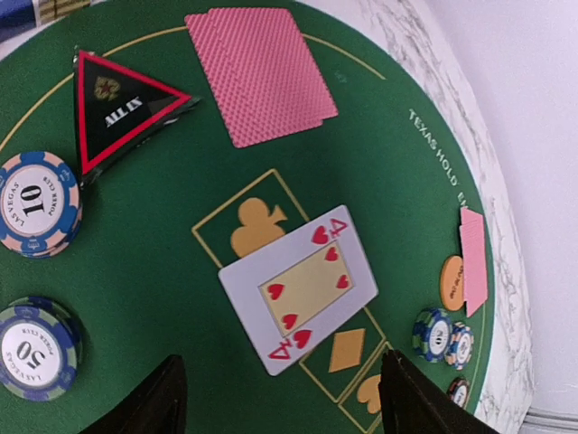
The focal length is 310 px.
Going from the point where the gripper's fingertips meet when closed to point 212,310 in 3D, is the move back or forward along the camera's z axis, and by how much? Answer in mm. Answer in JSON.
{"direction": "forward", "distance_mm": 43}

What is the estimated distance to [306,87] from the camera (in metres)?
0.186

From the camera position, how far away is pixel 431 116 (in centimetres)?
26.5

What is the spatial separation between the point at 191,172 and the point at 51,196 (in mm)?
65

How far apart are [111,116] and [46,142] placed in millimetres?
33

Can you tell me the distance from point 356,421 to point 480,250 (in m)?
0.215

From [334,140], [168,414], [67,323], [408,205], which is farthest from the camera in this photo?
[408,205]

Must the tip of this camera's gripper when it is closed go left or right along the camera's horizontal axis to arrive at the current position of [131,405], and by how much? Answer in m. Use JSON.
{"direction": "left", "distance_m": 0.039}

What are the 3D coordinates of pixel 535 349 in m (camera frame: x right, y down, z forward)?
(0.464, 0.246, 0.400)

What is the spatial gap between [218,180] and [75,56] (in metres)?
0.094

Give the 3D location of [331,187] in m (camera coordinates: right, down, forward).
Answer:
(0.030, -0.016, 0.184)

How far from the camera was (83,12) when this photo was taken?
0.389 feet

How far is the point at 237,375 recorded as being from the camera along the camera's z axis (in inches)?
5.41

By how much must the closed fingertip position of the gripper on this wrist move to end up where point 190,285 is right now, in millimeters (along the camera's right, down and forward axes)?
(-42, -20, 40)

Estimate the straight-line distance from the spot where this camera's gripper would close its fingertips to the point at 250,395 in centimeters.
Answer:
6.2

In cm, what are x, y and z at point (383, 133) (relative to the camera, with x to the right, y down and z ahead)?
(7.6, -6.1, 21.9)

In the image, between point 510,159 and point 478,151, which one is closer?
point 478,151

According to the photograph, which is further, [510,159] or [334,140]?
[510,159]

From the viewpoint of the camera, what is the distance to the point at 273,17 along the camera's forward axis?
182mm

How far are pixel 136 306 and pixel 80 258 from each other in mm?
32

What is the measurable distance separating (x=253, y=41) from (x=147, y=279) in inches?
5.83

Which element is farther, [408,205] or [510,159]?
[510,159]

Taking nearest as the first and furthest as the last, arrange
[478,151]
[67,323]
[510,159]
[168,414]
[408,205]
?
1. [168,414]
2. [67,323]
3. [408,205]
4. [478,151]
5. [510,159]

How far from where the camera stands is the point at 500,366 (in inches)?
11.97

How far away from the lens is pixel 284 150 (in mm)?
170

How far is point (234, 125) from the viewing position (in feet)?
0.513

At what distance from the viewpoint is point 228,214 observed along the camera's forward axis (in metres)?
0.148
